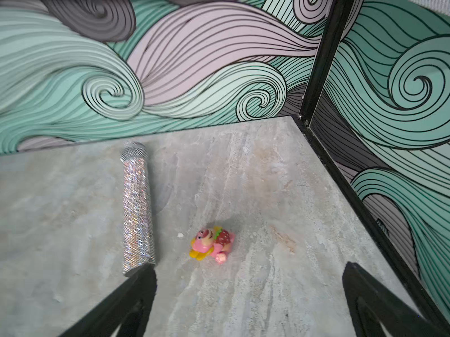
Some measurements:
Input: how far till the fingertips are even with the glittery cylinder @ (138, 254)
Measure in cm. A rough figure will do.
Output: 12 centimeters.
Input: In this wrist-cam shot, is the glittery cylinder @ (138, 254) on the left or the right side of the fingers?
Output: Left.
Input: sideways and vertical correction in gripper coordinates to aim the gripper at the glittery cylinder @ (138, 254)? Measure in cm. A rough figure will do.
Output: Left by 14 centimeters; down by 13 centimeters.
